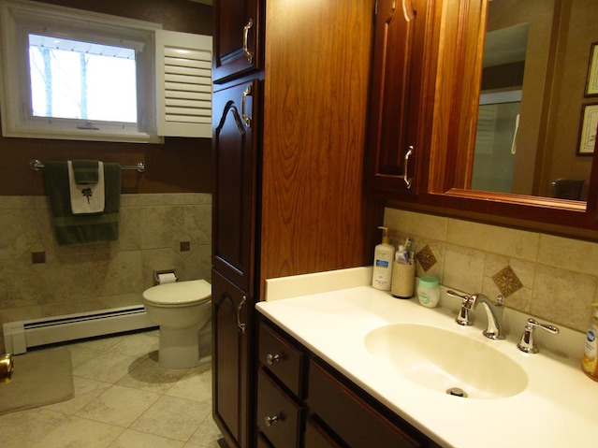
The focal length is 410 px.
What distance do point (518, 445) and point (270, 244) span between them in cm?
87

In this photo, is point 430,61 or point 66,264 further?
point 66,264

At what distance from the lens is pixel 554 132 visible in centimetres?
101

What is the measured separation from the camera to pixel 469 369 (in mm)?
1133

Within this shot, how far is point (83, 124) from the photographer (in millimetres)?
2708

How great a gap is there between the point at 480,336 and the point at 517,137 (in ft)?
1.84

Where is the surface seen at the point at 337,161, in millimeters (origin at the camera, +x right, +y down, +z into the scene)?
(134, -219, 1423)

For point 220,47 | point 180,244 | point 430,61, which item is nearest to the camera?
point 430,61

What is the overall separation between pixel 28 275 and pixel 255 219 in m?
2.06

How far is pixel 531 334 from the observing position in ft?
3.50

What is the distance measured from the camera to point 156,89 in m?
2.72

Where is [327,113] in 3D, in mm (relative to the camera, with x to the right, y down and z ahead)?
(95, -372, 1369)

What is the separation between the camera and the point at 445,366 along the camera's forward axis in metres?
1.18

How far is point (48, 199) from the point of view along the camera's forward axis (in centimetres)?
259

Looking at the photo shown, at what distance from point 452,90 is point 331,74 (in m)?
0.39

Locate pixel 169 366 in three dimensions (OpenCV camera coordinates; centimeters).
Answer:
(-79, 87, 248)

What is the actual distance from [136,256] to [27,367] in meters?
0.91

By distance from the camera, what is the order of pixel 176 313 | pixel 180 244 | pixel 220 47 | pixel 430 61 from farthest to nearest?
pixel 180 244 → pixel 176 313 → pixel 220 47 → pixel 430 61

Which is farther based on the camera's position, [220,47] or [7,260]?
[7,260]

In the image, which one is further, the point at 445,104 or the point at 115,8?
the point at 115,8

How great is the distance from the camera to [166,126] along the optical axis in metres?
2.75

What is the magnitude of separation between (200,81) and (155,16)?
514 mm

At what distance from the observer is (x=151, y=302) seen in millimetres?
2372
